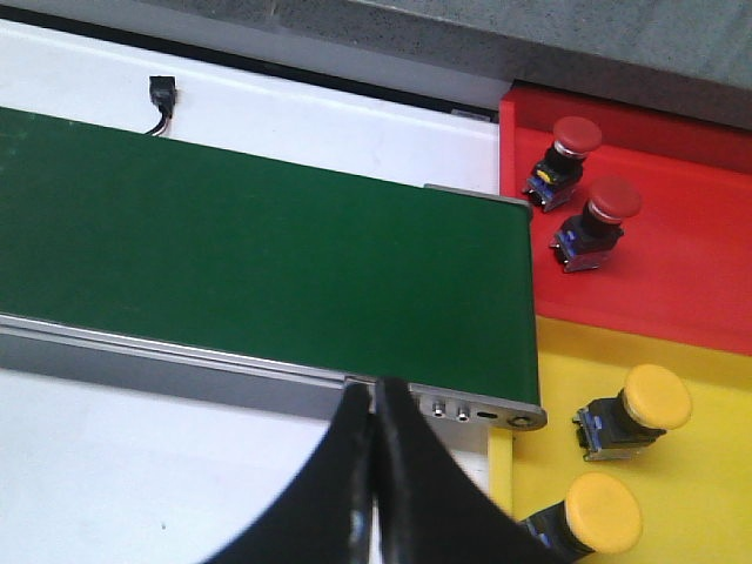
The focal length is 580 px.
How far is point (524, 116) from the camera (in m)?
0.548
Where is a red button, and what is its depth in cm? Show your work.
Pixel: (578, 134)
Opposite edges: (554, 135), (601, 135)
Size in pixels = 601 - 554 = 47 px
Actual size ≈ 3.6 cm
Depth = focal length × actual size / size in pixels = 580 × 3.6 / 47 = 44.4 cm
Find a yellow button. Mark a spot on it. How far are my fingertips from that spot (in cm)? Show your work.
Where the fingertips would meet: at (387, 427), depth ≈ 11.7 cm
Yellow button: at (604, 519), depth ≈ 28.0 cm
Forward = object depth - fingertip depth = 28.0 - 11.7 = 16.3 cm
Right of the fingertips ≈ 10.8 cm
Down from the fingertips ≈ 8.9 cm
Total distance = √(forward² + right² + down²) = √(16.3² + 10.8² + 8.9²) = 21.5 cm
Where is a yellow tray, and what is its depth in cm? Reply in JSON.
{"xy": [690, 481], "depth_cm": 37.4}
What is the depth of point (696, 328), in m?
0.445
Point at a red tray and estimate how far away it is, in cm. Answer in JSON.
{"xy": [675, 282], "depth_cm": 46.9}
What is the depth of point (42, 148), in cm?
37.1
